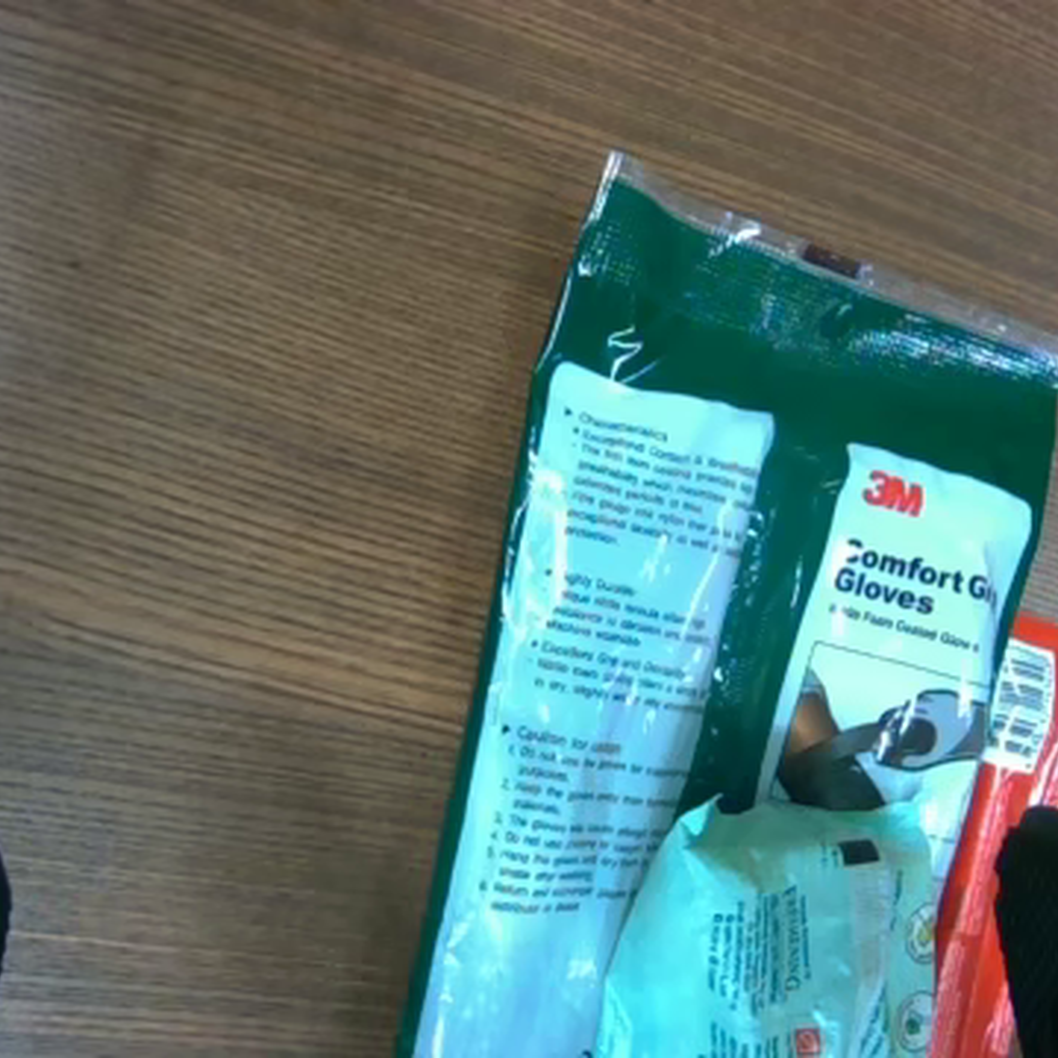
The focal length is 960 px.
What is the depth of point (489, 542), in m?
0.210
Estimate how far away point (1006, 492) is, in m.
0.230
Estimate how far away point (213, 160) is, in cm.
19.3
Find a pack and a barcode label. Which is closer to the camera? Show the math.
Pack: pixel (792, 430), depth ~ 21.3 cm
Barcode label: pixel (1027, 671), depth ~ 23.9 cm
Compare the depths: 21.3 < 23.9
Closer: pack
